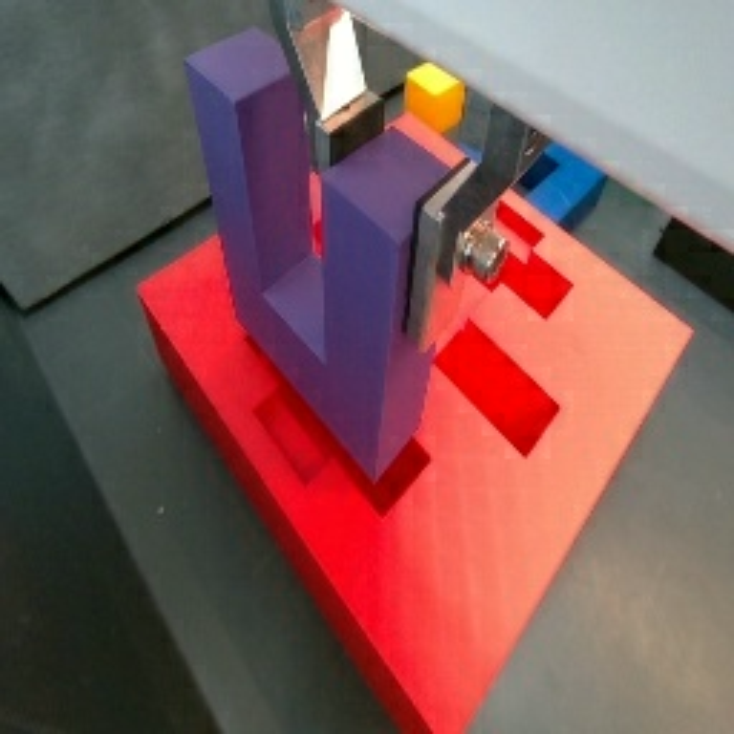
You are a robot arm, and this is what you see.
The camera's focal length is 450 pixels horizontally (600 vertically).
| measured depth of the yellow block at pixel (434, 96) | 0.409 m. |
